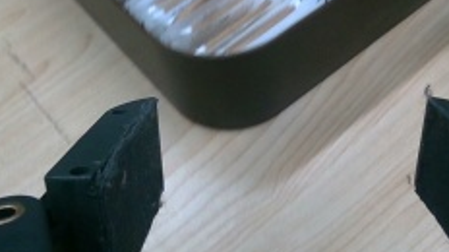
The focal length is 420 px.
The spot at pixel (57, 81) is 0.000 m above the table.
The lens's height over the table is 0.203 m.
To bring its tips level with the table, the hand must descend 0.113 m.
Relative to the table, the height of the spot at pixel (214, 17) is 0.053 m.
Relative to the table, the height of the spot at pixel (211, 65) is 0.057 m.
